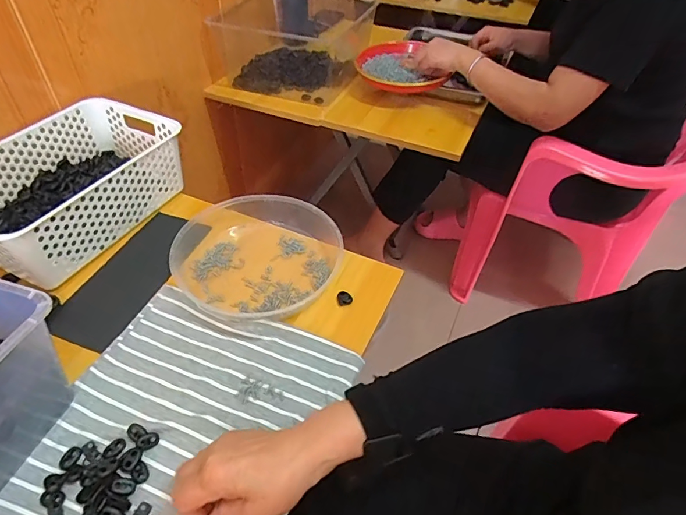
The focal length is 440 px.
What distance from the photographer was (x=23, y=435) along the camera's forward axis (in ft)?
1.441

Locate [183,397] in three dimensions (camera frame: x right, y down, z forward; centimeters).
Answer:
(-17.5, 15.3, 48.1)

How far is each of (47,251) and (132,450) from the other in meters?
0.278

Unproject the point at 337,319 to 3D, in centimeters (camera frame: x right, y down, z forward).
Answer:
(-0.7, 8.2, 58.6)

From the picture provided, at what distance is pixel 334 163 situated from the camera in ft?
5.631

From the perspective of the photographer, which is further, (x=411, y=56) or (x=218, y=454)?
(x=411, y=56)

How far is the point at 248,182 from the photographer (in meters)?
1.426

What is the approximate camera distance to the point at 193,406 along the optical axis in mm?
474

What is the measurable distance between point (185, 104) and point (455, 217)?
2.835 ft

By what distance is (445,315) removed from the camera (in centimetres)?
124.2

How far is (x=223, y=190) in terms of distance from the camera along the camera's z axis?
3.984 feet

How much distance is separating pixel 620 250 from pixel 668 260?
2.774ft

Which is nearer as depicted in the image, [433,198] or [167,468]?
[167,468]

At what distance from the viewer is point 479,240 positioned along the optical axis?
46.40 inches

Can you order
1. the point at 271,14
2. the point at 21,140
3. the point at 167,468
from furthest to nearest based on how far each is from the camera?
1. the point at 271,14
2. the point at 21,140
3. the point at 167,468

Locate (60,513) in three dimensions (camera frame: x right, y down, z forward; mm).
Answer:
(-258, 233, 396)

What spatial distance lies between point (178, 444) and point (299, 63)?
92.7 centimetres

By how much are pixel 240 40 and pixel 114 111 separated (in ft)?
1.834

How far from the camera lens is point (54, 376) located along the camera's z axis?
0.465 metres

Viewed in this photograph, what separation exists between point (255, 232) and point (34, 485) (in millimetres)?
402

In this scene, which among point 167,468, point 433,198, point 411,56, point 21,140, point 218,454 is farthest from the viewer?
point 433,198

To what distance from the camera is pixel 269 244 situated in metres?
0.662

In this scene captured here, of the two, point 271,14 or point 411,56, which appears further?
point 271,14
